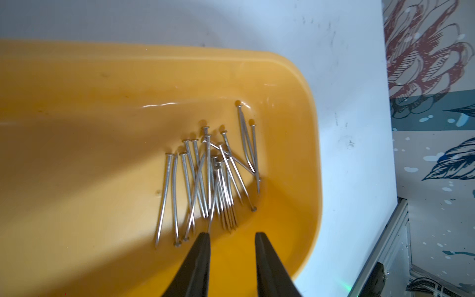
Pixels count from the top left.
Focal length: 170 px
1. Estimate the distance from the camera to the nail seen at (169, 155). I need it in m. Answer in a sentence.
The estimated depth of the nail seen at (169, 155) from the camera is 0.137 metres.
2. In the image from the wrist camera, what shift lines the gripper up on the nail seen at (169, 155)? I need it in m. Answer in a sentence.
Relative to where the gripper currently aims, the nail seen at (169, 155) lies 0.054 metres left and 0.019 metres up.
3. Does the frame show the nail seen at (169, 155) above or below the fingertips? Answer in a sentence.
In the frame, the nail seen at (169, 155) is above the fingertips.
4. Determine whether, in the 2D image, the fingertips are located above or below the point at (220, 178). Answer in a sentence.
In the 2D image, the fingertips are below the point at (220, 178).
